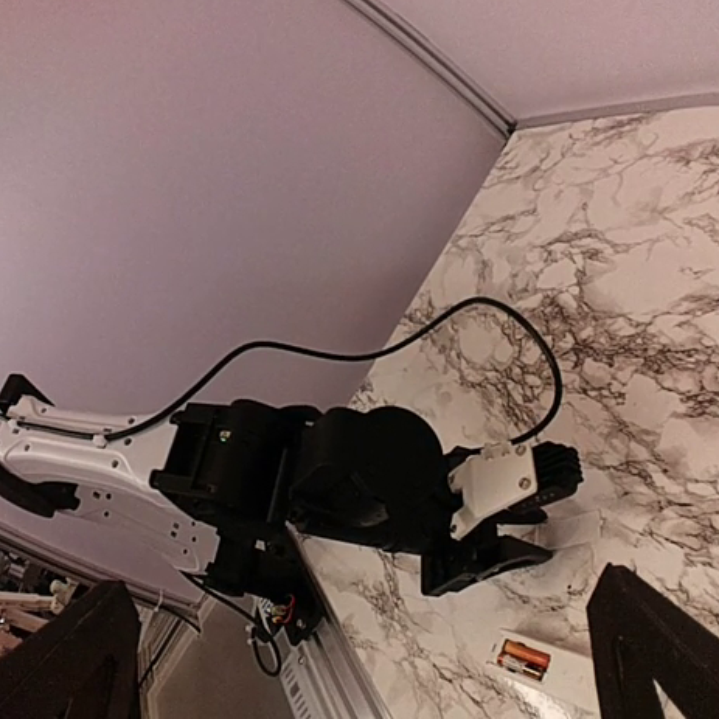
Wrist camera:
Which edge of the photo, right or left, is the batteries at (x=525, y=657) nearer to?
right
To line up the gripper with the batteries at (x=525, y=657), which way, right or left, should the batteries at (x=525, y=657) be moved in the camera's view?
left
